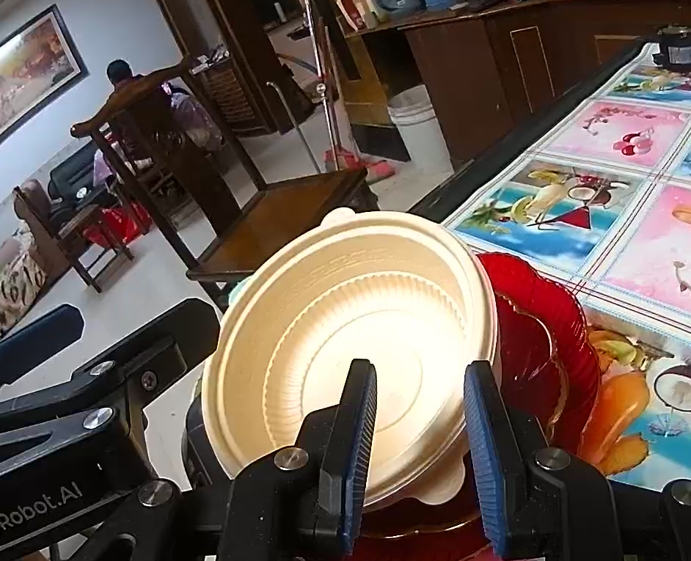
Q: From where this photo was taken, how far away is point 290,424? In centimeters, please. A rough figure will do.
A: Close to 22cm.
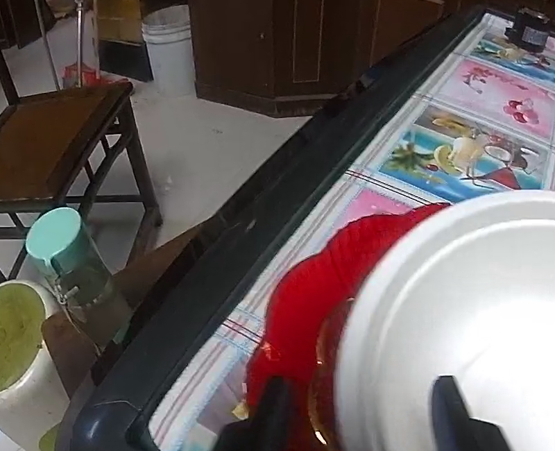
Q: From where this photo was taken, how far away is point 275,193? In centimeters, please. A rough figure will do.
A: Close to 28cm.
